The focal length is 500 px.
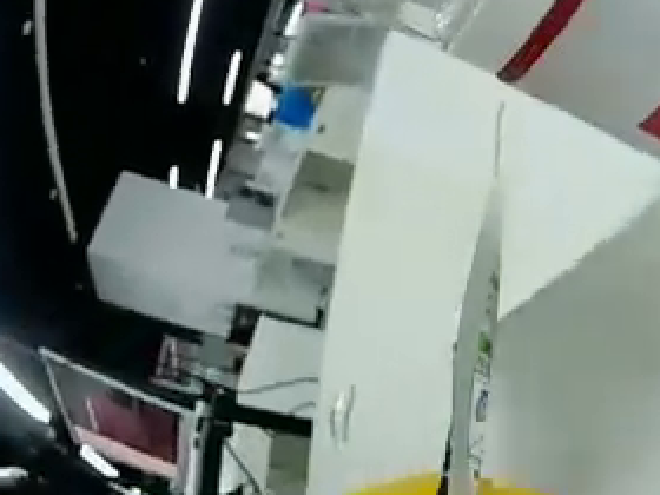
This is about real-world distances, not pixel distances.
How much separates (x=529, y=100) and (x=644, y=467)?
7.82 inches

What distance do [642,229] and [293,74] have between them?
190.2 cm

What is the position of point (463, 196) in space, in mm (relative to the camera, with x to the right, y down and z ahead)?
(81, -31, 297)

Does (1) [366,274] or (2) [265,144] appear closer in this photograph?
(1) [366,274]

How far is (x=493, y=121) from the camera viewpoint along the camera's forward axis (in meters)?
0.282

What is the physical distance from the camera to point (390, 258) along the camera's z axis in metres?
0.423

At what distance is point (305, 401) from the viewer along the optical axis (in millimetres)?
1895

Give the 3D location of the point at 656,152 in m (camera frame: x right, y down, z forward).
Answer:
(0.054, -0.017, 0.070)

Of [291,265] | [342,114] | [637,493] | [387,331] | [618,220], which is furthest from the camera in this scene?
[291,265]

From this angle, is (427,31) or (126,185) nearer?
(427,31)

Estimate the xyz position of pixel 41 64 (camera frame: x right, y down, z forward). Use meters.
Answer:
(-1.974, -1.152, 2.738)

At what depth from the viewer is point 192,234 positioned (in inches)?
176.09

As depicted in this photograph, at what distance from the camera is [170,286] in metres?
4.320

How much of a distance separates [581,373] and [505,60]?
0.122m

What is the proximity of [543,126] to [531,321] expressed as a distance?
0.322 ft

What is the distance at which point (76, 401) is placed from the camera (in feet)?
2.226

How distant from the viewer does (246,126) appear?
19.139 ft

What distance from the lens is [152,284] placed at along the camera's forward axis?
14.298 ft

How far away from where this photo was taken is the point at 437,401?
252 millimetres

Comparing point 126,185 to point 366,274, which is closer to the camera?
point 366,274

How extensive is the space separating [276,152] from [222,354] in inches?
95.94

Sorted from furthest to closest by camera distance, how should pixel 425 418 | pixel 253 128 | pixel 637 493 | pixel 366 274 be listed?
pixel 253 128, pixel 366 274, pixel 425 418, pixel 637 493

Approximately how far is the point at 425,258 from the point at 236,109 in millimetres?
5858
